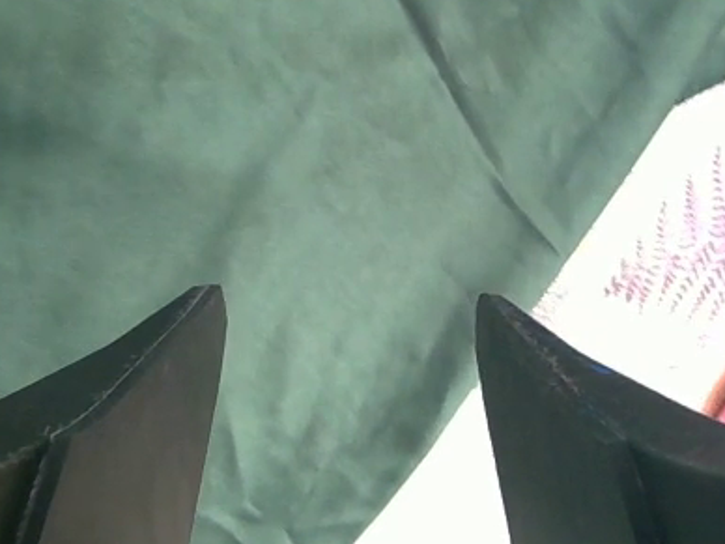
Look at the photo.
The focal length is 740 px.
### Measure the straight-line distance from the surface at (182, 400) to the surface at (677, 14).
22.6 cm.

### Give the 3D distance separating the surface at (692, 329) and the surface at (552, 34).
20.3 cm.

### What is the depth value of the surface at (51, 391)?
9.3 cm.

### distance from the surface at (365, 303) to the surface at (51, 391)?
16.3 cm.

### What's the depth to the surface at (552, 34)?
24.4 cm.

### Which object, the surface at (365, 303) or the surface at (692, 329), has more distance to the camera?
The surface at (692, 329).

